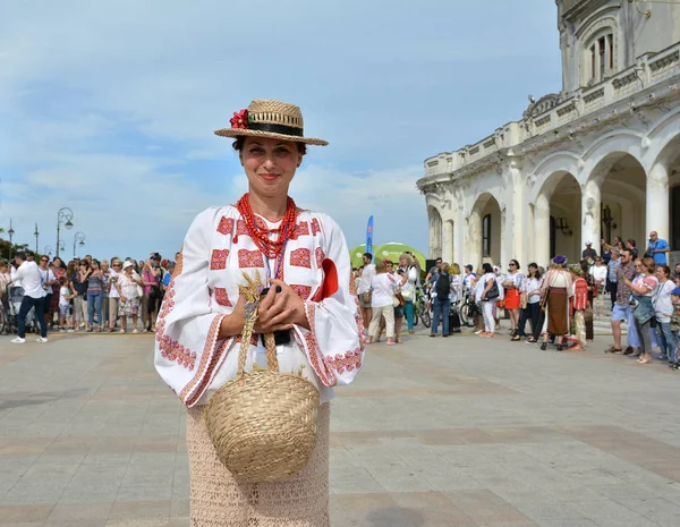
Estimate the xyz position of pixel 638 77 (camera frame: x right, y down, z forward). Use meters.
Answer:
(8.03, -5.00, 21.14)

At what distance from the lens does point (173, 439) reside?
6664 mm

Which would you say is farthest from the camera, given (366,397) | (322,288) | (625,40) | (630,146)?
(625,40)

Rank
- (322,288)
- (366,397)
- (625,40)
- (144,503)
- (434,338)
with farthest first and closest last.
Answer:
(625,40) → (434,338) → (366,397) → (144,503) → (322,288)

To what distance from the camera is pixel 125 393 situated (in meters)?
9.14

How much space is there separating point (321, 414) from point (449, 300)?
615 inches

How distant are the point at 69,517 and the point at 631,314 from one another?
10.8m

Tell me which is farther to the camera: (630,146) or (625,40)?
(625,40)

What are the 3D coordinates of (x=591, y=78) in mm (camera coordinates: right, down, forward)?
(10558, -7770, 33062)

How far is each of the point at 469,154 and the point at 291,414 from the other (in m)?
32.3

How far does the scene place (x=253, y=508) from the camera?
262 cm

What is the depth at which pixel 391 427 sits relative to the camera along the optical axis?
718cm

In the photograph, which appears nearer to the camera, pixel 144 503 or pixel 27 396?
pixel 144 503

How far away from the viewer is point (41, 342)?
15492 millimetres

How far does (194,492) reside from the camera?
270 cm

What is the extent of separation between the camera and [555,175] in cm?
2656

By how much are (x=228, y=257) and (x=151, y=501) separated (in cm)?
270

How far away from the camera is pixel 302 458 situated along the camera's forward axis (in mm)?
2369

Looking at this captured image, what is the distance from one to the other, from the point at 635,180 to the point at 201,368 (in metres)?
30.2

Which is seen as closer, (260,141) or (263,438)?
(263,438)

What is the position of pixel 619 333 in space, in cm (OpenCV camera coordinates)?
(499, 125, 1404)

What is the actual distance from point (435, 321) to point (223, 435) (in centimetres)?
1571

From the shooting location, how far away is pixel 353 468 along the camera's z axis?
5.66 meters
